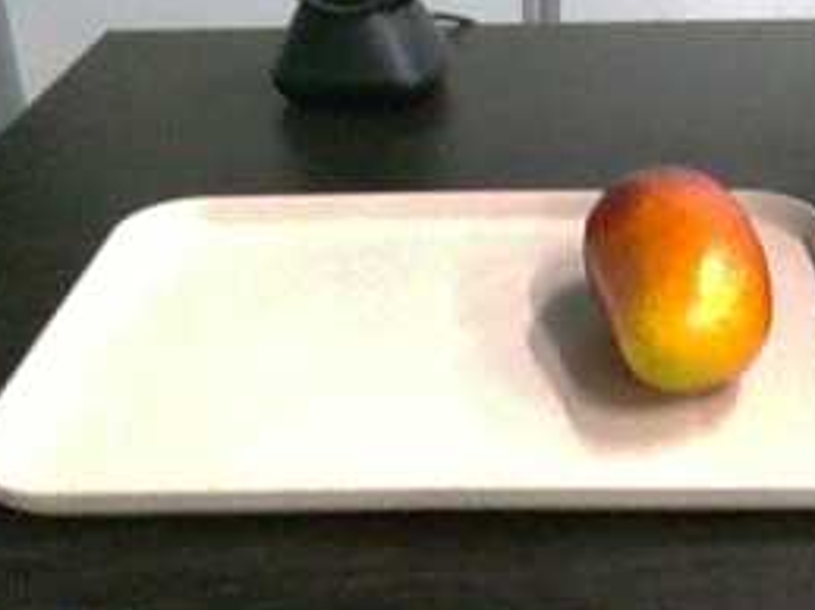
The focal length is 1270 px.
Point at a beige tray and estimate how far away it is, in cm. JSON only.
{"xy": [297, 347], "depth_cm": 48.0}
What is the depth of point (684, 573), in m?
0.370
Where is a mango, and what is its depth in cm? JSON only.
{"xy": [674, 253], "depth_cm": 42.8}
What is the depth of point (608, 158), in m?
0.648
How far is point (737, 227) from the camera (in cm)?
44.2
